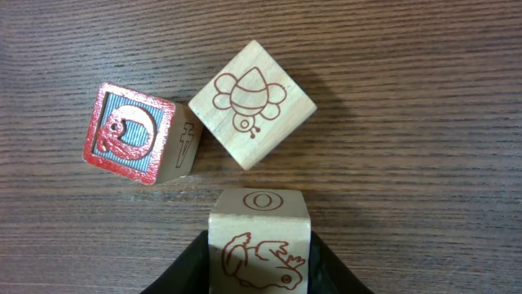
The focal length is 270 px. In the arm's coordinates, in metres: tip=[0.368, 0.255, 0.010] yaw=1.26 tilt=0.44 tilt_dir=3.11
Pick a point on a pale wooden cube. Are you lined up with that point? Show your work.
Pale wooden cube: at (259, 217)
Going straight down, the gripper lands at: (257, 243)
Offset right in the picture ≈ 0.002 m
Offset up in the picture ≈ 0.013 m
Picture right, in the arm's axes = (cos(yaw), sin(yaw)) = (cos(1.26), sin(1.26)) = (0.306, 0.952)
Picture up, in the arm's axes = (-sin(yaw), cos(yaw)) = (-0.952, 0.306)
Move = offset right × picture right + offset up × picture up = 0.002 × (0.306, 0.952) + 0.013 × (-0.952, 0.306) = (-0.012, 0.006) m
Target = tip + move = (0.368, 0.255) + (-0.012, 0.006) = (0.356, 0.261) m
Length of the move = √((-0.012)² + 0.006²) = 0.013 m
Lined up (within 0.02 m)? 0.013 < 0.02, so yes
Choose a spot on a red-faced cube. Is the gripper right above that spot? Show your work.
Red-faced cube: at (143, 133)
Going straight down, the gripper lands at: (257, 243)
Offset right in the picture ≈ -0.038 m
Offset up in the picture ≈ 0.039 m
Picture right, in the arm's axes = (cos(yaw), sin(yaw)) = (cos(1.26), sin(1.26)) = (0.306, 0.952)
Picture up, in the arm's axes = (-sin(yaw), cos(yaw)) = (-0.952, 0.306)
Move = offset right × picture right + offset up × picture up = -0.038 × (0.306, 0.952) + 0.039 × (-0.952, 0.306) = (-0.049, -0.024) m
Target = tip + move = (0.368, 0.255) + (-0.049, -0.024) = (0.319, 0.231) m
Length of the move = √((-0.049)² + (-0.024)²) = 0.055 m
Lined up (within 0.02 m)? 0.055 ≥ 0.02, so no
